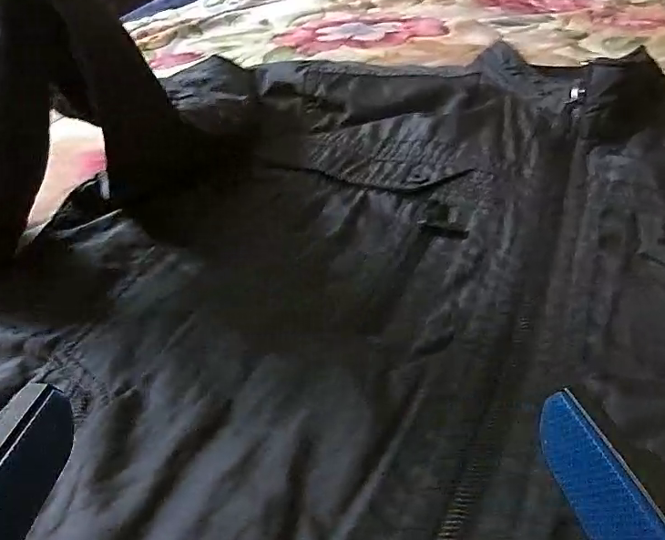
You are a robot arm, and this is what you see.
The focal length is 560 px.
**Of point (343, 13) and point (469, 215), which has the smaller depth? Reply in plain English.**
Point (469, 215) is the nearer one.

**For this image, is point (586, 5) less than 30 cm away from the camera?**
No

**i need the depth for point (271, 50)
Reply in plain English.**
Around 53.5 cm.

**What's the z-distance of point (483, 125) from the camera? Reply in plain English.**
Roughly 33.7 cm from the viewpoint.

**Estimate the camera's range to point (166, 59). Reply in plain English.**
I'd estimate 55.7 cm.

